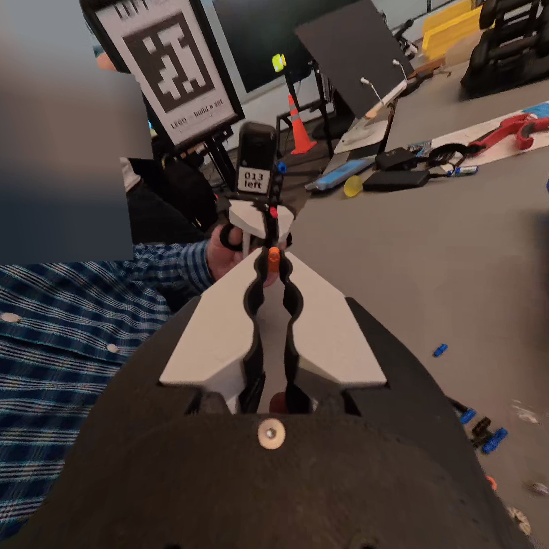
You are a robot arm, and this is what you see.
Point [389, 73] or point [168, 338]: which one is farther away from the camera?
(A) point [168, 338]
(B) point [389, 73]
(B)
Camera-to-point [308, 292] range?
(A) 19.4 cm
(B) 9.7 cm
(B)
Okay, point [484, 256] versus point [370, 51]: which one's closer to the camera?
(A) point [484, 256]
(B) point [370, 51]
(A)
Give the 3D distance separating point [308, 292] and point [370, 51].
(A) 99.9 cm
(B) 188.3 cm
(A)
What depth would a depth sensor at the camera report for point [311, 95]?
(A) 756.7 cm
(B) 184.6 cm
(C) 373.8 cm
(C)
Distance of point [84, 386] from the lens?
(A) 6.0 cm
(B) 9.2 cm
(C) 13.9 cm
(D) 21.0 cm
(D)
